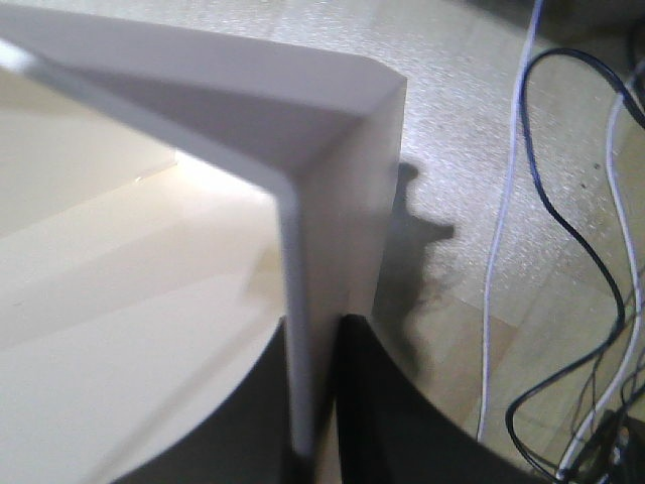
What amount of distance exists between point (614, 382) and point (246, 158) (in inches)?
31.36

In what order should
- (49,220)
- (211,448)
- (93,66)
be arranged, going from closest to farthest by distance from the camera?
(211,448), (93,66), (49,220)

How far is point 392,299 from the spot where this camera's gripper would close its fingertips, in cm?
63.7

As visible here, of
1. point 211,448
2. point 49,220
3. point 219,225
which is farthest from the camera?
point 219,225

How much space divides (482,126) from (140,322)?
53.7 cm

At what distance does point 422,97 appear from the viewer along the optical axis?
0.70 meters

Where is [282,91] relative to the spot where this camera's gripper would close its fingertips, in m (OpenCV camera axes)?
(-0.013, -0.073, 0.041)

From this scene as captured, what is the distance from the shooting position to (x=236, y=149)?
8.8 cm

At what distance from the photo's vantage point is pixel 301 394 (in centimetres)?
8.1

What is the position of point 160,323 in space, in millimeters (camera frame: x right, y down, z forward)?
(-104, 65, 324)

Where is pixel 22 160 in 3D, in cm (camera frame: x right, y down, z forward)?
(-22.3, -4.6, 37.5)

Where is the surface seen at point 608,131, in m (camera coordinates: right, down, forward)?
(0.379, -0.122, 0.669)

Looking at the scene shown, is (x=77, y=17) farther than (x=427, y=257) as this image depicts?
No

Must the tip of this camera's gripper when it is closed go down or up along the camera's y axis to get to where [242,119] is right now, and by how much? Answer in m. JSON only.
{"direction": "up", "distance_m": 0.053}

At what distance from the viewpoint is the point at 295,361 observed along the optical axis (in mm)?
92

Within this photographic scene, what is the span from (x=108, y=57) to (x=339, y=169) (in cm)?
6.3

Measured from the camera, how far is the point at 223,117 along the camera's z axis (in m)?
0.11

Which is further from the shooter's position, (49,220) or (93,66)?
(49,220)

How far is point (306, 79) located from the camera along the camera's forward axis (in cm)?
21.0

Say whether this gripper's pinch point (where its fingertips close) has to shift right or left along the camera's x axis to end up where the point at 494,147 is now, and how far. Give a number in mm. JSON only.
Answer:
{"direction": "right", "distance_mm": 237}

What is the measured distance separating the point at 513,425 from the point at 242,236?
527mm

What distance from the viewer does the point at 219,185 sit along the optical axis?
572mm

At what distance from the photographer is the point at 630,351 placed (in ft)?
2.31

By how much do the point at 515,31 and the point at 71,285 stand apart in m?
0.61

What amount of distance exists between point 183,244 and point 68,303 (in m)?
0.13

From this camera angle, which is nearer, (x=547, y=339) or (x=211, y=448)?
(x=211, y=448)

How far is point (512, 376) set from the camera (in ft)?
2.40
